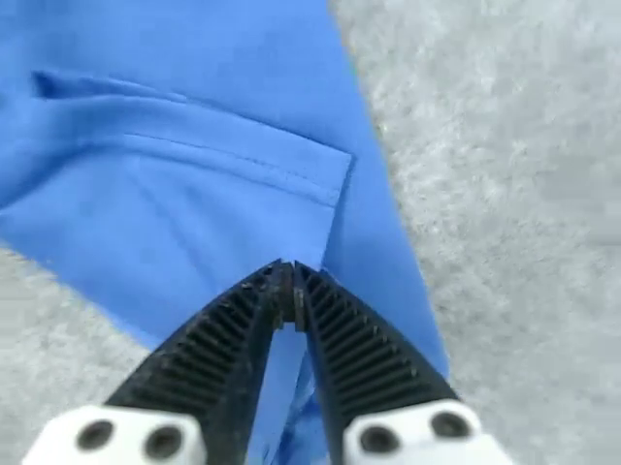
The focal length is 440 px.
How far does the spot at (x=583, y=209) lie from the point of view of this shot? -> About 17.7 cm from the camera.
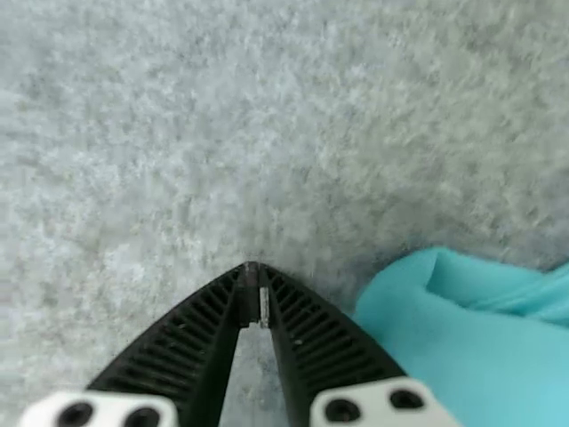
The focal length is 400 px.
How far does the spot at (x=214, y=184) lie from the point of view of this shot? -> About 11.1 cm from the camera.
